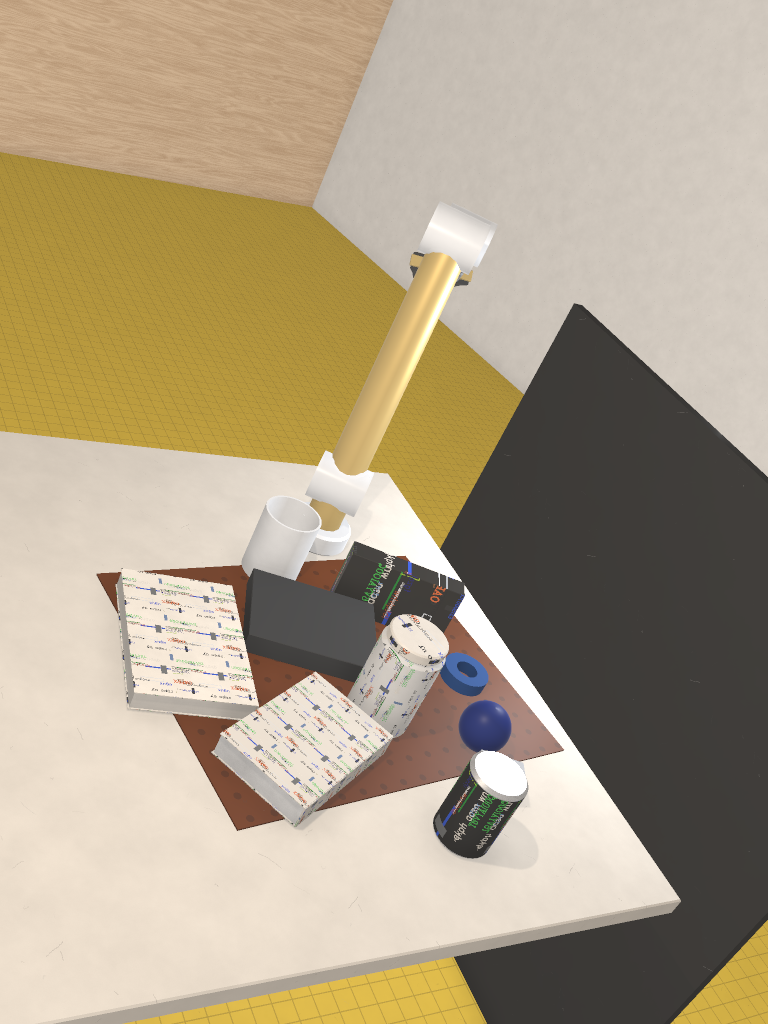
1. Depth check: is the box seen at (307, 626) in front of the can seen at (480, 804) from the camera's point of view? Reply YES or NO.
NO
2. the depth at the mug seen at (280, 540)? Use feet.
around 4.9 ft
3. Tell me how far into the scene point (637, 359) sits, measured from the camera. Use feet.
around 5.8 ft
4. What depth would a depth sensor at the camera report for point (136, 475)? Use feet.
around 5.3 ft
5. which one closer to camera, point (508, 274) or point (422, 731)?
point (422, 731)
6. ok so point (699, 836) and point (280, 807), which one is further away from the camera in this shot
point (699, 836)
